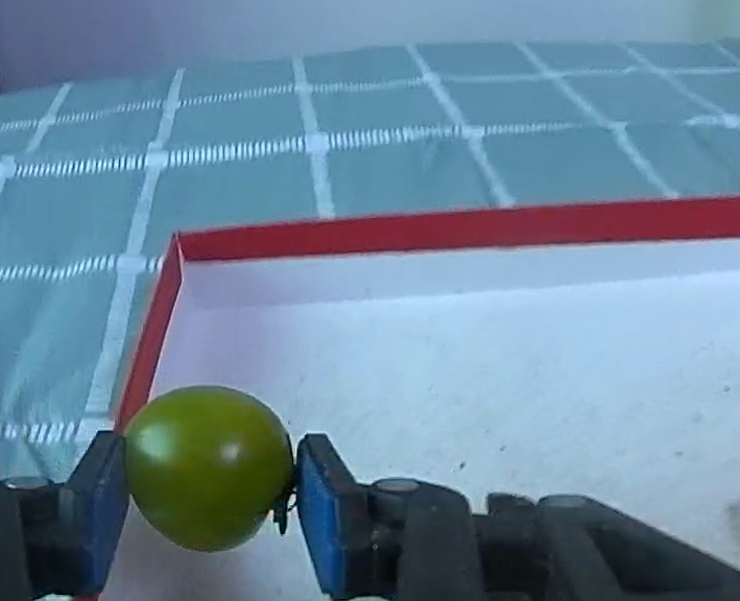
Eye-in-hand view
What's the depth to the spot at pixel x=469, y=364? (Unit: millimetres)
274
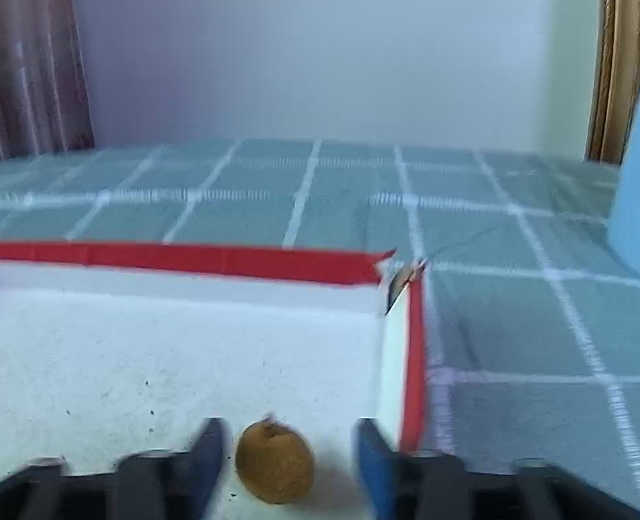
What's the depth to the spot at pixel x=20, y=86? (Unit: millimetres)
1047
